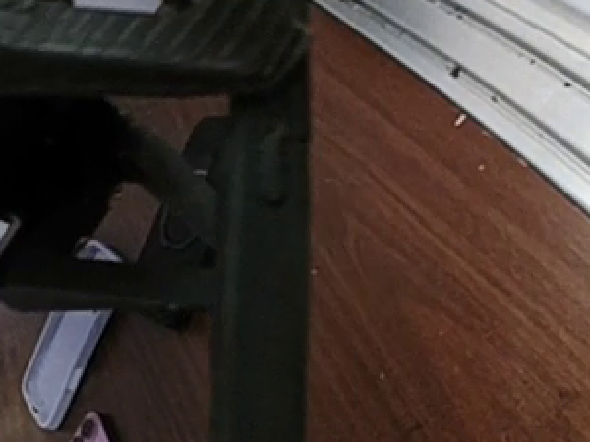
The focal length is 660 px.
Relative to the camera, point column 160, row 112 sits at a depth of 551 millimeters.
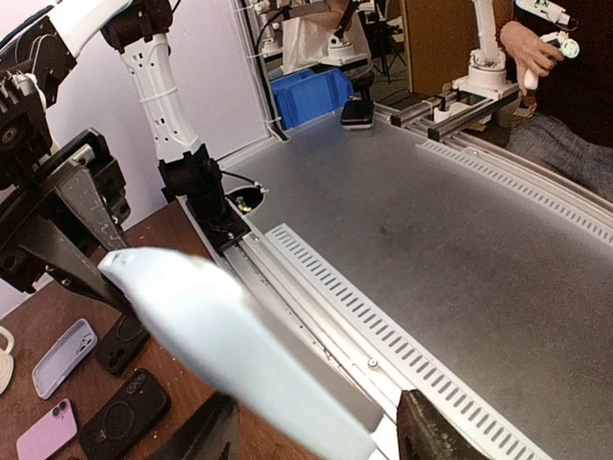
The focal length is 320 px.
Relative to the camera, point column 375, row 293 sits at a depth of 397 millimeters.
